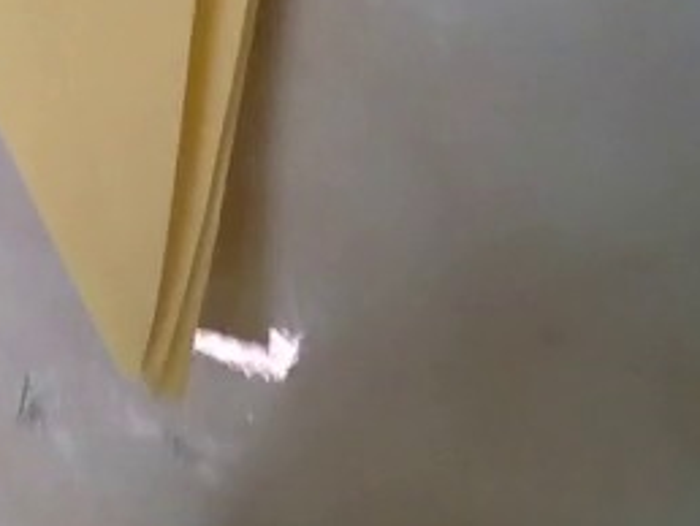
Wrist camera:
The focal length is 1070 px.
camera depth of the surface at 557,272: 0.079 metres.
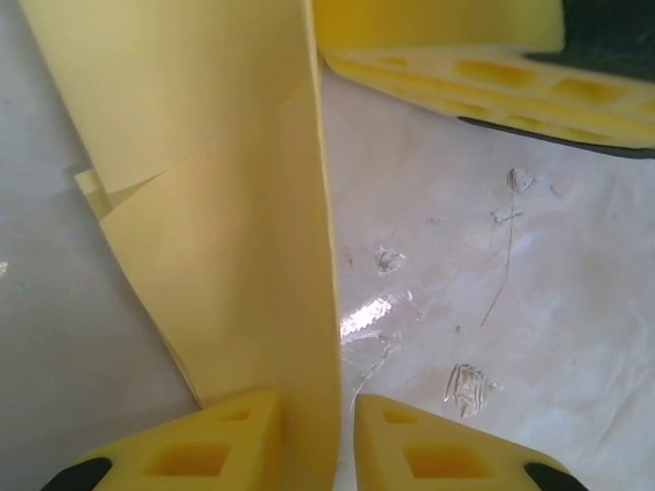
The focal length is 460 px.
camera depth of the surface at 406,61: 0.063 metres.
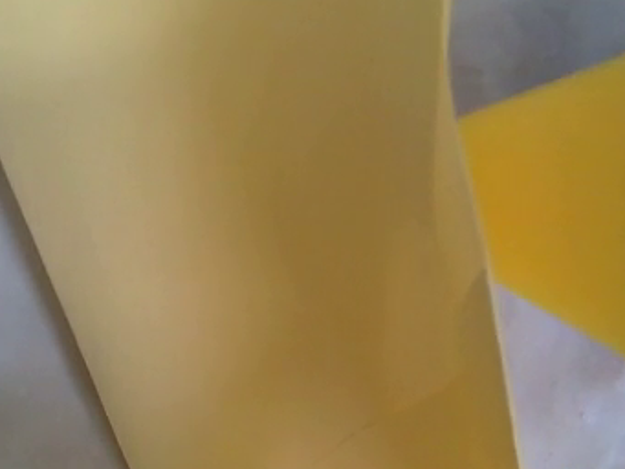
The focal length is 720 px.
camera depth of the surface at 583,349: 0.138 metres.
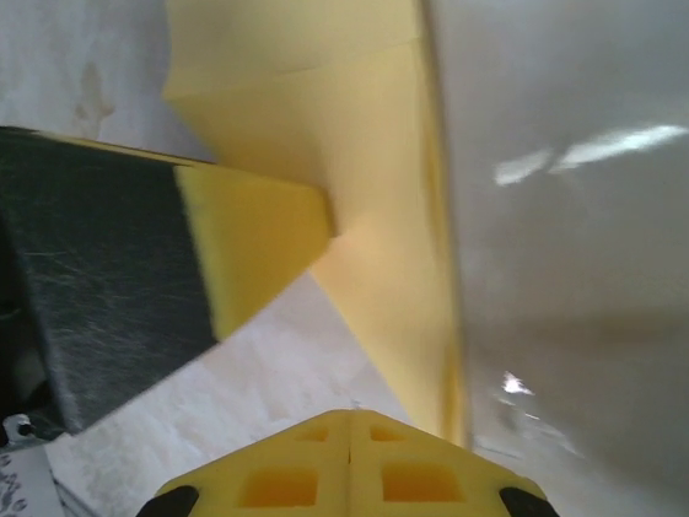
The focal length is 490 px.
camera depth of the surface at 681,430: 0.076 metres.
